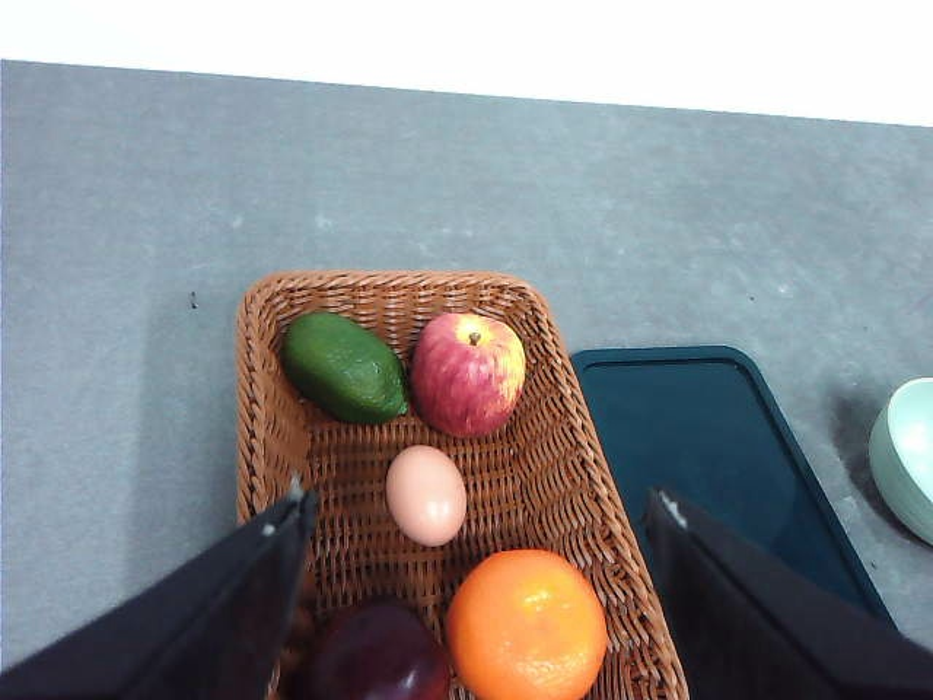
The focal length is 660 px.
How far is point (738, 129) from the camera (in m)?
0.78
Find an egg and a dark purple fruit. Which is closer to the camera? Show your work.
Egg: pixel (426, 495), depth ≈ 35.7 cm
Dark purple fruit: pixel (376, 651), depth ≈ 28.4 cm
Comparison: 28.4 < 35.7
Answer: dark purple fruit
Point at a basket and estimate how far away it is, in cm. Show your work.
Pixel: (264, 423)
Edges: (238, 485), (613, 485)
Span in the image = 613 - 238 = 375 px
Physical span ≈ 19.8 cm
Distance = focal length · physical span / span in the image = 660 · 19.8 / 375 = 34.8 cm
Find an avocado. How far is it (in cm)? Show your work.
Pixel: (346, 369)
Edges: (288, 327), (404, 412)
Span in the image = √((404 - 288)² + (412 - 327)²) = 144 px
Physical span ≈ 8.6 cm
Distance = focal length · physical span / span in the image = 660 · 8.6 / 144 = 39.4 cm
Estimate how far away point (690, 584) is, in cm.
10.4
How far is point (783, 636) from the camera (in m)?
0.08
